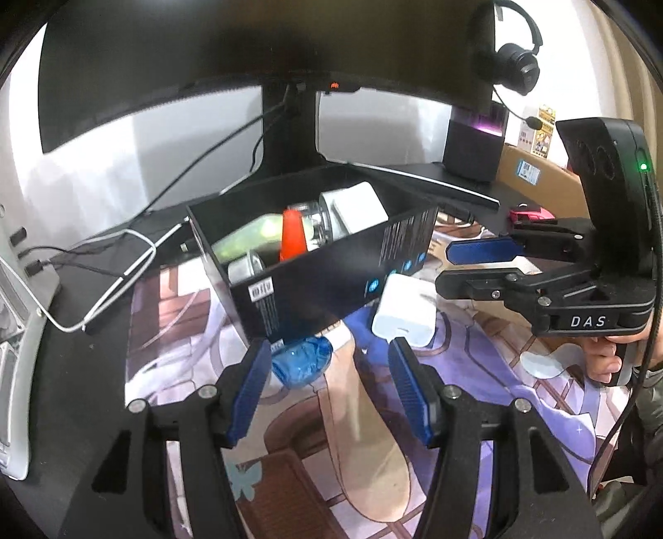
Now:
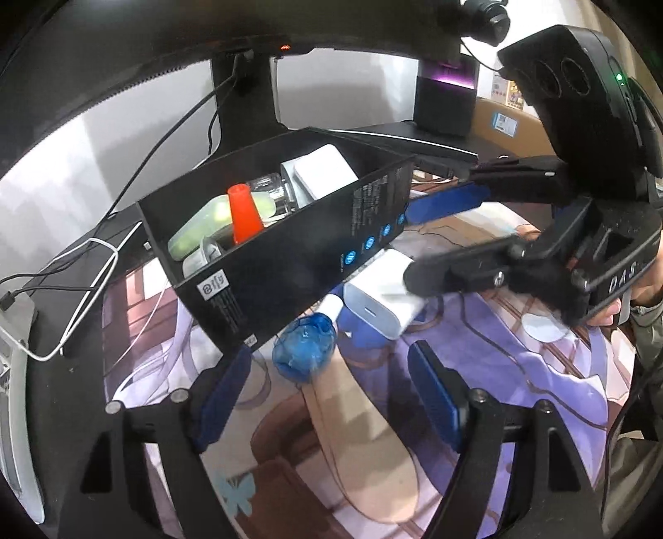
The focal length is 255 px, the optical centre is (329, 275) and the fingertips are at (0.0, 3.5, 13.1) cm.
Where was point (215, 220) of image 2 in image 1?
[261, 235]
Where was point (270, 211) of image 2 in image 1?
[310, 235]
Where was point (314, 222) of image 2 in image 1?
[348, 251]
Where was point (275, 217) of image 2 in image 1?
[312, 240]
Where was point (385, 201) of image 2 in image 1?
[409, 240]
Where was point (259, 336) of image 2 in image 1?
[286, 342]
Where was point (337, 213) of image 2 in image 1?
[368, 246]
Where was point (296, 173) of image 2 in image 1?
[334, 205]
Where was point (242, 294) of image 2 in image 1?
[282, 301]
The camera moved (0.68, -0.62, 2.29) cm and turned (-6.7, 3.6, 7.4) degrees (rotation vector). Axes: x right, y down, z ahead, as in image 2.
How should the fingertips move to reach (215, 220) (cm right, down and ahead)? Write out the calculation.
Match in image 1: (261, 235)
Lens distortion: too large to triangulate
Estimated depth ≈ 13.4 cm
Right of the camera ≈ -6.6 cm
Down from the camera ≈ -3.2 cm
From the fingertips = (right, down, depth) - fingertips = (-6.6, -3.2, 13.4) - (0.0, 3.5, 13.1) = (-6.6, -6.7, 0.3) cm
Between the fingers? no
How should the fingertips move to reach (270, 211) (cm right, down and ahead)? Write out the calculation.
Match in image 1: (310, 235)
Lens distortion: too large to triangulate
Estimated depth ≈ 16.5 cm
Right of the camera ≈ -4.0 cm
Down from the camera ≈ -4.3 cm
From the fingertips = (right, down, depth) - fingertips = (-4.0, -4.3, 16.5) - (0.0, 3.5, 13.1) = (-4.0, -7.8, 3.4) cm
Between the fingers? no
